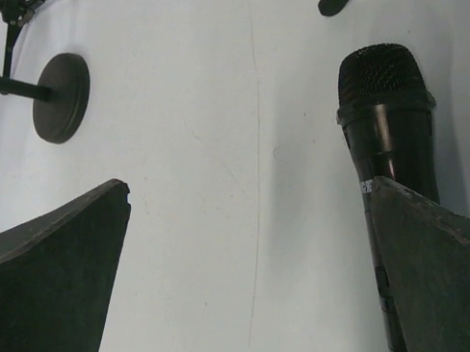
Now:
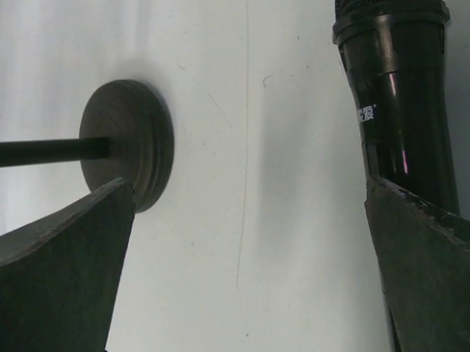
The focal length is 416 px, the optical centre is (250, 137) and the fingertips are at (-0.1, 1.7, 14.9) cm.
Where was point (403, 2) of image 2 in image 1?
[396, 94]
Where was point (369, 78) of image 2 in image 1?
[370, 156]
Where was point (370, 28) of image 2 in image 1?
[369, 115]
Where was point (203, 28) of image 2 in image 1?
[217, 103]
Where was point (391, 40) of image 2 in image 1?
[387, 125]
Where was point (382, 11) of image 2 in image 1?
[379, 101]
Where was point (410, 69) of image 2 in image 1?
[404, 149]
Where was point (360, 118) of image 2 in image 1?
[363, 190]
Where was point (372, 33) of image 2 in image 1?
[371, 119]
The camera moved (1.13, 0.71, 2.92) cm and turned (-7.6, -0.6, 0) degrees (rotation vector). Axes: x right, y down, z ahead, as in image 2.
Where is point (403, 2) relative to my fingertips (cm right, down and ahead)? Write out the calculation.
In image 1: (396, 94)
Lens distortion: small
Without the rotation = (396, 94) rotated by (7.6, 0.6, 0) degrees = (404, 37)
Shift in y = 37 - 2 = 35 px
Pixels from centre = 37 - 137 = -100 px
Depth = (focal length × move down - pixels from centre × move ahead) / shift = (416 × 0.71 - (-100) × 2.92) / 35 = (295.36 - (-292)) / 35 = 587.36 / 35 = 16.8 cm
Right of the camera = (x - centre x) × depth / focal length = (403 - 250) × 16.8 / 416 = 6.2 cm
Down from the camera = (y - centre y) × depth / focal length = (2 - 137) × 16.8 / 416 = -5.5 cm
Offset = (right, down, depth) - fingertips = (6.2, -5.5, 16.8) - (-0.1, 1.7, 14.9) = (6.3, -7.2, 1.9) cm
Would closing now pinch that exact spot? no
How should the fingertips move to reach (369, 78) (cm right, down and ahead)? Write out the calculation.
In image 1: (370, 156)
Lens distortion: small
Without the rotation = (370, 156) rotated by (7.6, 0.6, 0) degrees = (375, 101)
Shift in y = 101 - 78 = 23 px
Pixels from centre = 101 - 137 = -36 px
Depth = (focal length × move down - pixels from centre × move ahead) / shift = (416 × 0.71 - (-36) × 2.92) / 23 = (295.36 - (-105.12)) / 23 = 400.48 / 23 = 17.4 cm
Right of the camera = (x - centre x) × depth / focal length = (369 - 250) × 17.4 / 416 = 5.0 cm
Down from the camera = (y - centre y) × depth / focal length = (78 - 137) × 17.4 / 416 = -2.5 cm
Offset = (right, down, depth) - fingertips = (5.0, -2.5, 17.4) - (-0.1, 1.7, 14.9) = (5.1, -4.2, 2.5) cm
Would closing now pinch that exact spot? no
